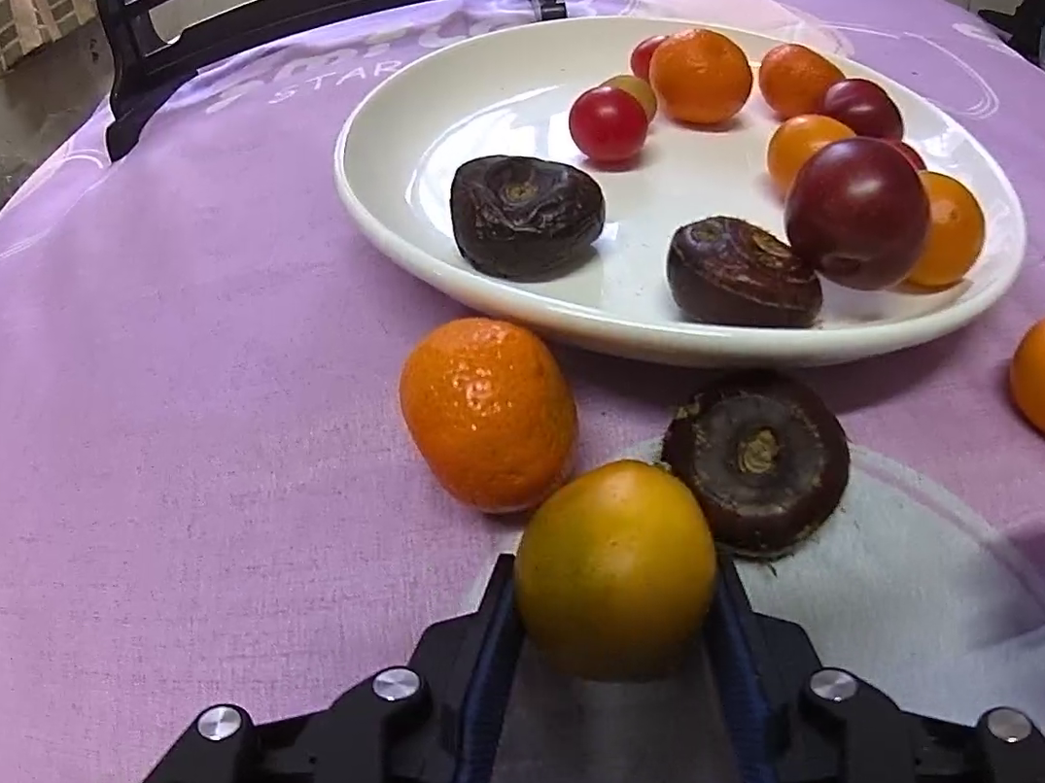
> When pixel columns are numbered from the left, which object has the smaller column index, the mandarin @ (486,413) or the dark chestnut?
the mandarin
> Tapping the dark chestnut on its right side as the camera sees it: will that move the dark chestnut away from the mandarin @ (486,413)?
no
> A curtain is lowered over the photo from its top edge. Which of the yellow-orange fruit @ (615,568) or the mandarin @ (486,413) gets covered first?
the mandarin
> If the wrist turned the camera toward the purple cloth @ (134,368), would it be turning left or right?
left
